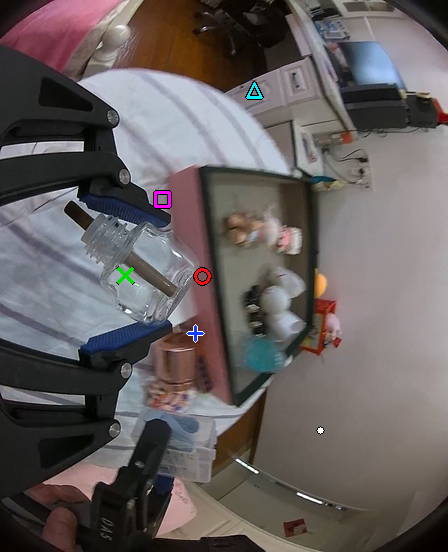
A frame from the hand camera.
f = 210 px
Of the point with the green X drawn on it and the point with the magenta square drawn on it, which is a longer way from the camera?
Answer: The point with the magenta square drawn on it.
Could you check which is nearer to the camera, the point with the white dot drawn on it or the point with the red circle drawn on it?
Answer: The point with the red circle drawn on it.
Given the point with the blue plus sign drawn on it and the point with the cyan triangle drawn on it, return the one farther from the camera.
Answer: The point with the cyan triangle drawn on it.
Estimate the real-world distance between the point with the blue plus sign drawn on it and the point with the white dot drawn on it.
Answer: 2073 mm.
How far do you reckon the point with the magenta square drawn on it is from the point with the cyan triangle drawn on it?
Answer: 1187 mm.
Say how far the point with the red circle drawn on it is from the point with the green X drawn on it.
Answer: 104 mm.
